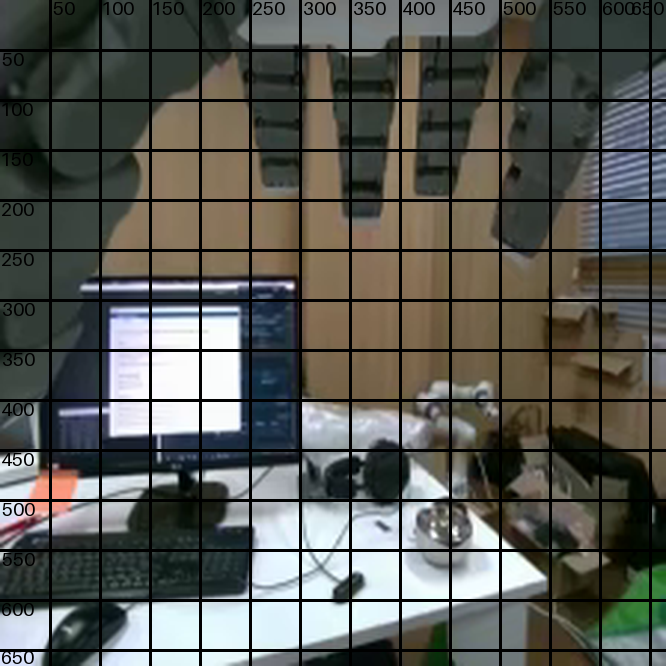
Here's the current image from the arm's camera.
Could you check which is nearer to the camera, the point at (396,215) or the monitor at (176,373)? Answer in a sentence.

In the comparison between the point at (396,215) and the monitor at (176,373), the closer to the camera is the monitor at (176,373).

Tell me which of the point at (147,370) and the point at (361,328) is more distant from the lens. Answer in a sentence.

Depth comparison of the point at (147,370) and the point at (361,328): the farther is the point at (361,328).

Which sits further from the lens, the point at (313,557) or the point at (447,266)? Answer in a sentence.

Out of the point at (447,266) and the point at (313,557), the one further from the camera is the point at (447,266).

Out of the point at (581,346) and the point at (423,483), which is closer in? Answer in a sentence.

The point at (581,346) and the point at (423,483) differ in depth, and the closer of them is the point at (423,483).

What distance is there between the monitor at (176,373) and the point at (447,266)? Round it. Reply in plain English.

Straight-line distance, the monitor at (176,373) to the point at (447,266): 2.3 metres.

